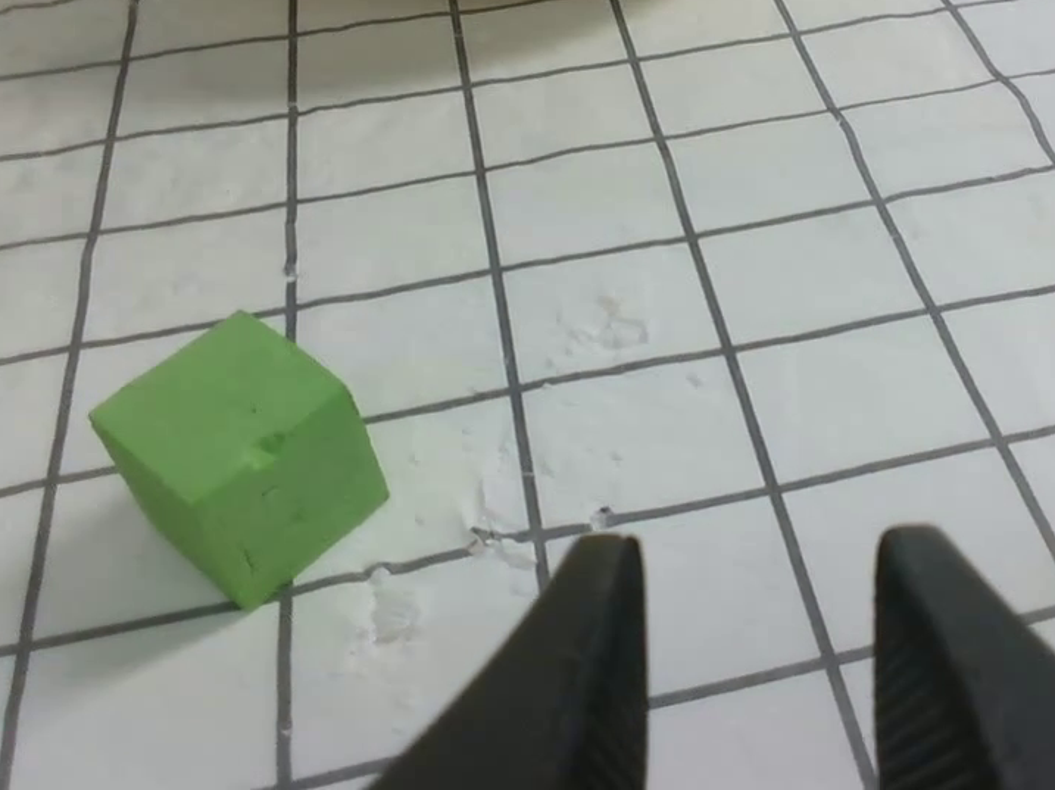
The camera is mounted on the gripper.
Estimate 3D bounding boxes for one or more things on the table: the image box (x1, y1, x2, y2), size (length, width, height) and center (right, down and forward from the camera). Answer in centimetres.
- green cube: [90, 313, 388, 609], [3.7, 3.4, 3.5], [-5.2, 1.4, 26.6] cm

